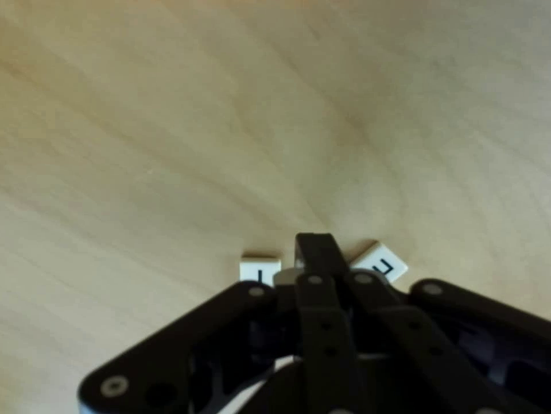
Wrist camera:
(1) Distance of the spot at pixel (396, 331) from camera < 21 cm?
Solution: yes
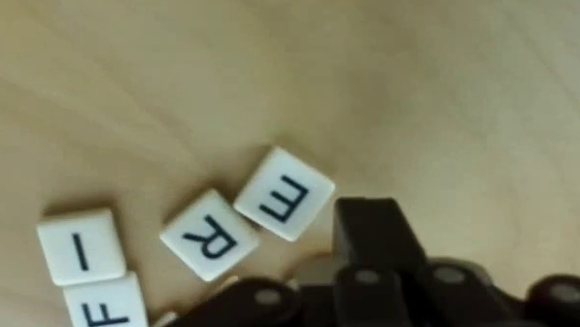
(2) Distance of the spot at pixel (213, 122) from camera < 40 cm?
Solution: yes
